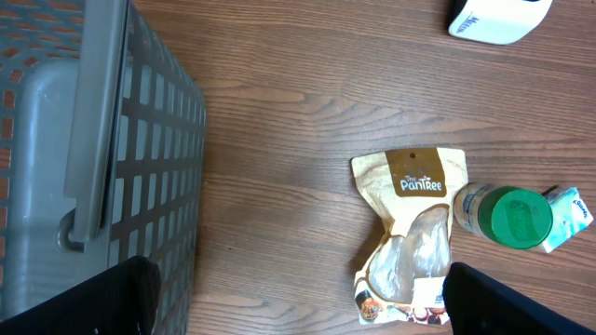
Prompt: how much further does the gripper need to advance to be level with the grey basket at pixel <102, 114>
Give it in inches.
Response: It's 2.2in.

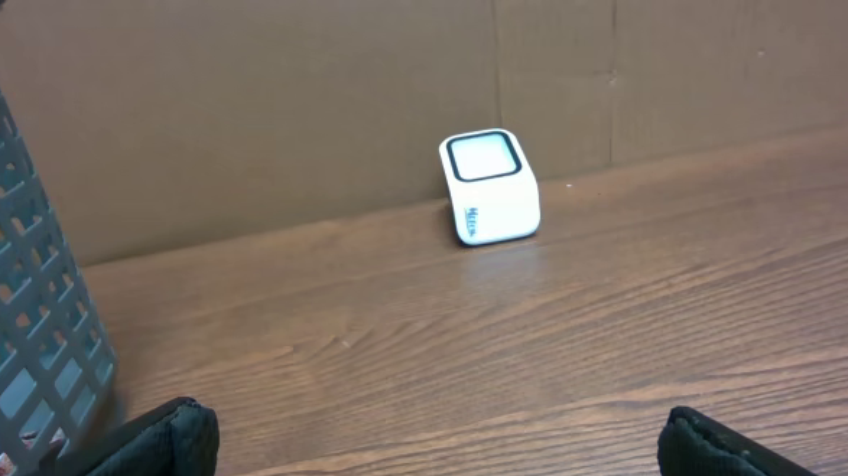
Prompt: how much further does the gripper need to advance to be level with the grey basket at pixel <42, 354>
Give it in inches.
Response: It's 5.6in.

